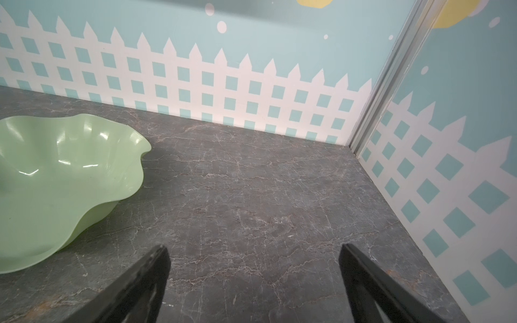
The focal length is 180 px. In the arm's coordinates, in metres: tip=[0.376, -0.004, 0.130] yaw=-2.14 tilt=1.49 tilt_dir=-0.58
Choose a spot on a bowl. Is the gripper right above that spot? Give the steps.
Bowl: at (70, 167)
Where the gripper would land: below the picture
Offset right in the picture ≈ -0.264 m
Offset up in the picture ≈ 0.161 m
Picture right, in the arm's axes = (cos(yaw), sin(yaw)) = (cos(-2.14), sin(-2.14)) = (-0.539, -0.842)
Picture up, in the arm's axes = (-sin(yaw), cos(yaw)) = (0.842, -0.539)
Move = offset right * picture right + offset up * picture up = -0.264 * (-0.539, -0.842) + 0.161 * (0.842, -0.539) = (0.278, 0.136) m
New position = tip + move = (0.376, -0.004) + (0.278, 0.136) = (0.654, 0.132) m
Length of the move = sqrt(0.278^2 + 0.136^2) = 0.309 m
Lined up (within 0.02 m)? 0.309 >= 0.02, so no
